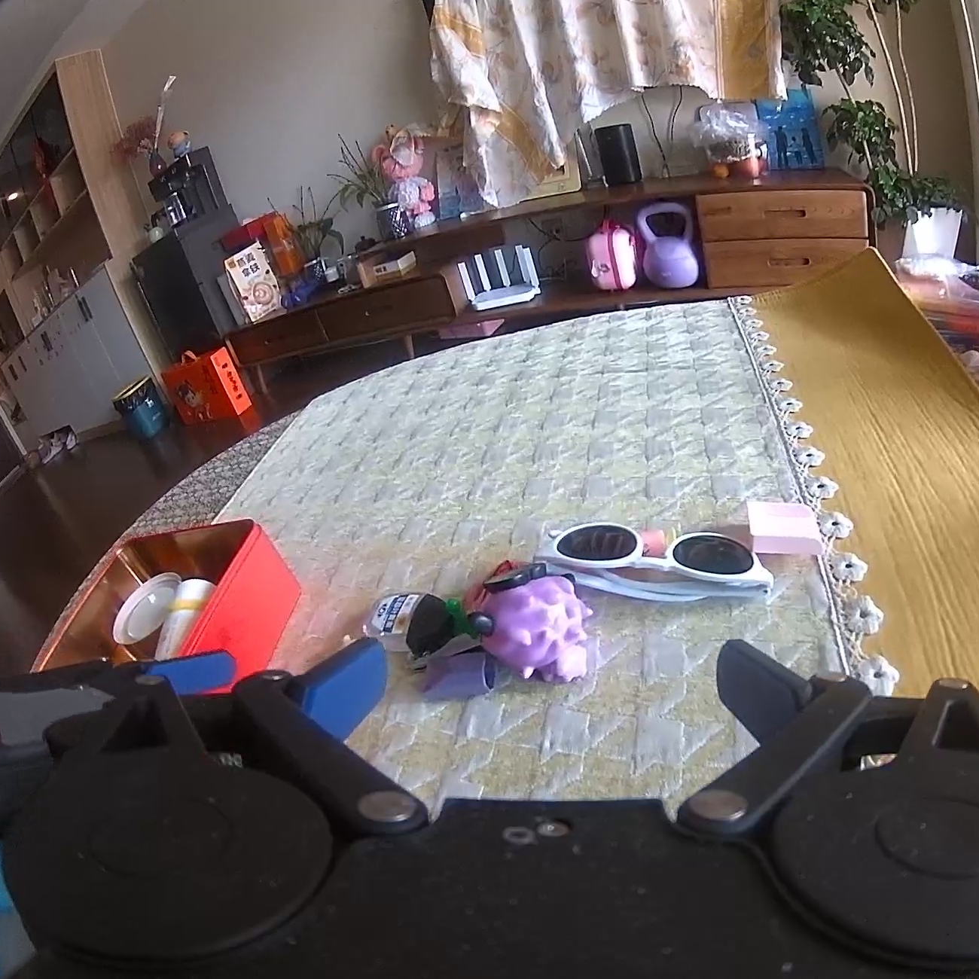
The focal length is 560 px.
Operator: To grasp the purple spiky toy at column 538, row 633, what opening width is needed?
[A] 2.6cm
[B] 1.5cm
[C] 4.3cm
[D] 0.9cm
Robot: C
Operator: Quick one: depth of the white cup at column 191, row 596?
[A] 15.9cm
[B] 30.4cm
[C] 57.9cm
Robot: B
